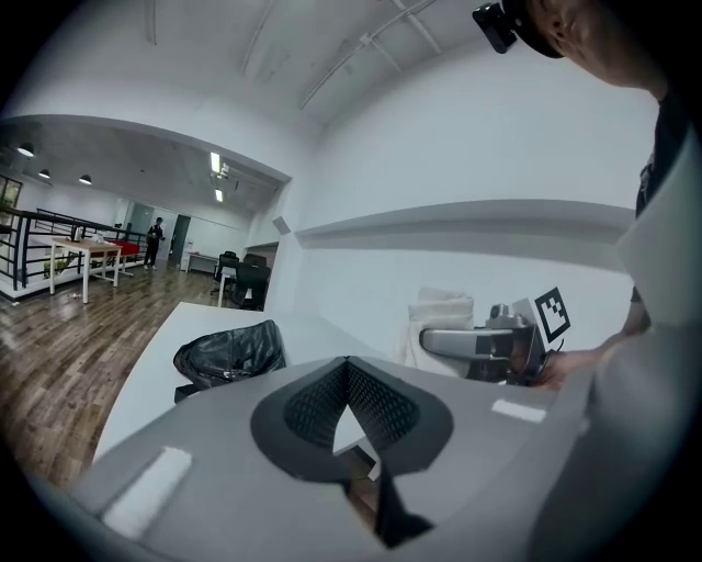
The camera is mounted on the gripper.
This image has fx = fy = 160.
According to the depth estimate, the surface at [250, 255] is 2.20m from the camera.
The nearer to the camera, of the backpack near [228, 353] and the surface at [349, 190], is the backpack near [228, 353].
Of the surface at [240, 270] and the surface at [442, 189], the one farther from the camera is the surface at [240, 270].
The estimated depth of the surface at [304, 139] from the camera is 1.75m.
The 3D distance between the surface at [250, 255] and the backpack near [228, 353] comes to 2.12m.
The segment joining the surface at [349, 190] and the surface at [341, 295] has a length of 0.77m.
